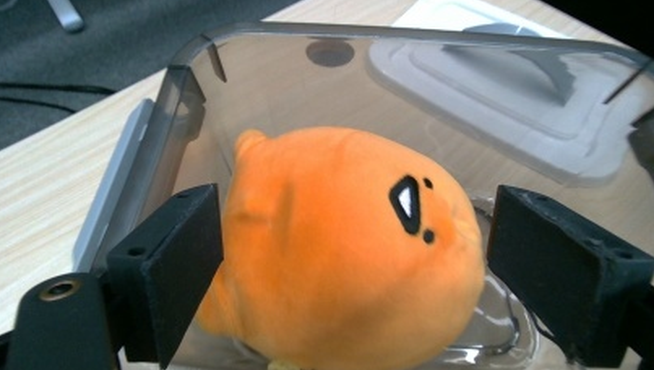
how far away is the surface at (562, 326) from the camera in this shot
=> 75 millimeters
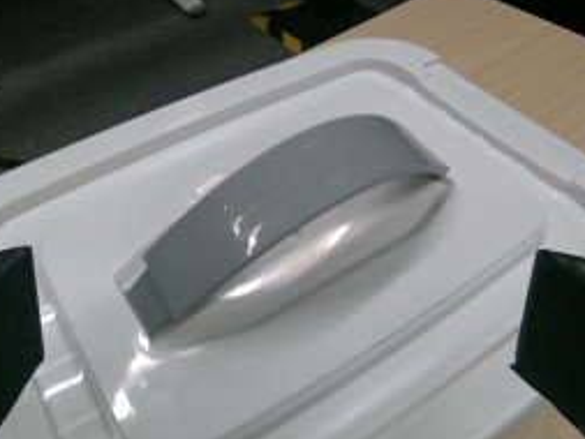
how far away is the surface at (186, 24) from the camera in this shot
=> 1716 millimeters
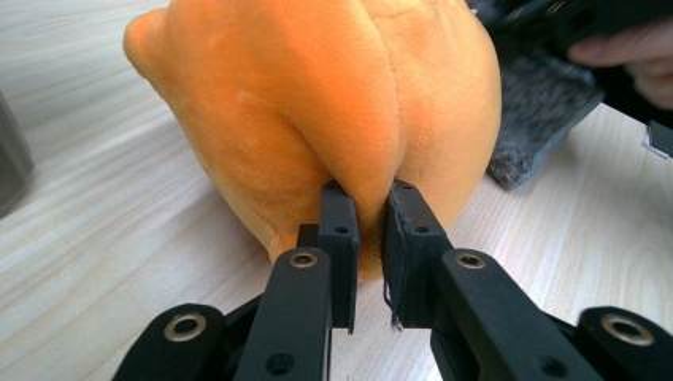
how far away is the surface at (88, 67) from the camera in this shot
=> 202 millimeters
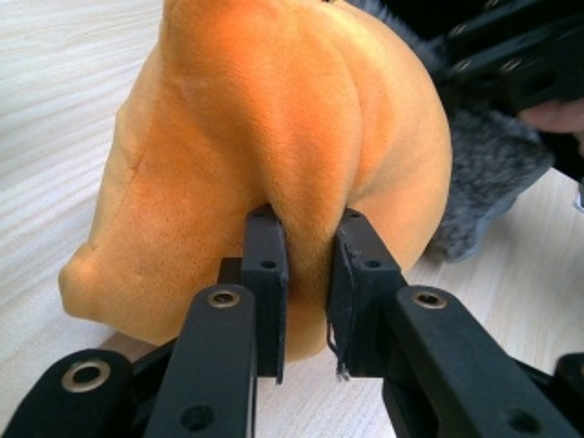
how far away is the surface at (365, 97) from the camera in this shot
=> 115 millimeters
